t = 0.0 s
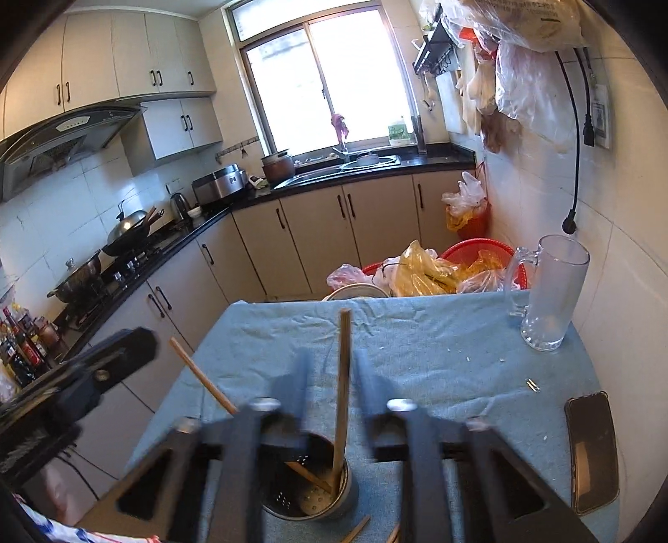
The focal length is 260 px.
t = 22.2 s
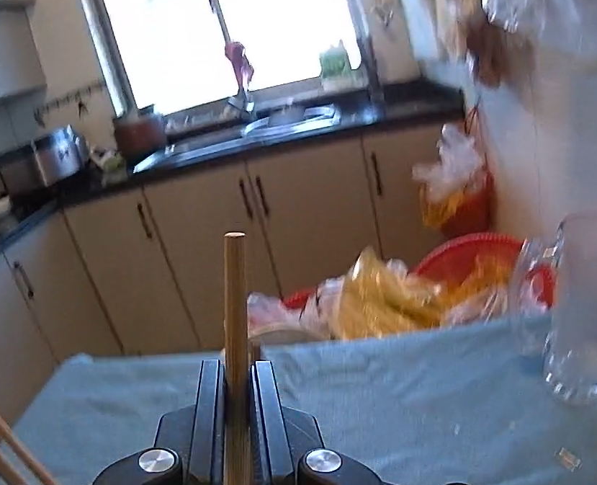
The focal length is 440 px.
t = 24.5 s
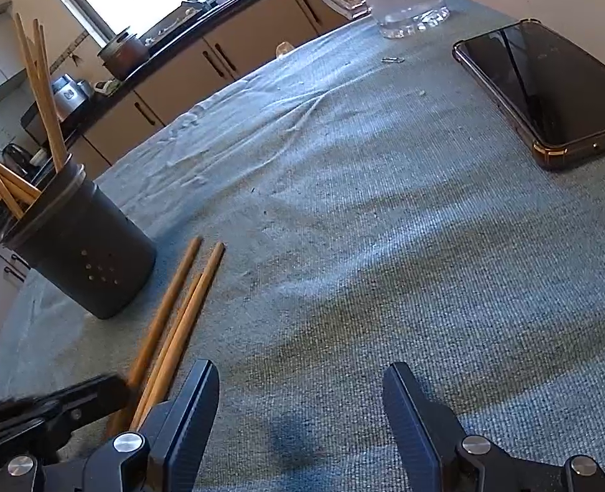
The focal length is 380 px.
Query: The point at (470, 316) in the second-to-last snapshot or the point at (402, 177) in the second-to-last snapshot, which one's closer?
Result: the point at (470, 316) in the second-to-last snapshot
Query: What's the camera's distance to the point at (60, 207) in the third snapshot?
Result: ~0.20 metres
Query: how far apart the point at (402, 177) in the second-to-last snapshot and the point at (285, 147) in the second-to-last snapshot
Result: ~0.37 metres
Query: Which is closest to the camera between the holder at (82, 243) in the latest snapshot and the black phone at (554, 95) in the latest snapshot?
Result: the black phone
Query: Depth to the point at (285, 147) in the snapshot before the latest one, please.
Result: ~1.32 metres
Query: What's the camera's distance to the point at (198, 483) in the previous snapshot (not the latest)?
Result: ~0.07 metres
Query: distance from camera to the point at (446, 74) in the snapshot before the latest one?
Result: ~1.32 metres
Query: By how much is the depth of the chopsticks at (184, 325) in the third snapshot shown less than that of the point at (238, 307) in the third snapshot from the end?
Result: 0.36 metres
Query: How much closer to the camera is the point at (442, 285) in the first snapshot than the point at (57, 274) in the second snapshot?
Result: 0.68 metres
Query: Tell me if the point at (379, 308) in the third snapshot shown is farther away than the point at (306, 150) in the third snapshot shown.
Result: no
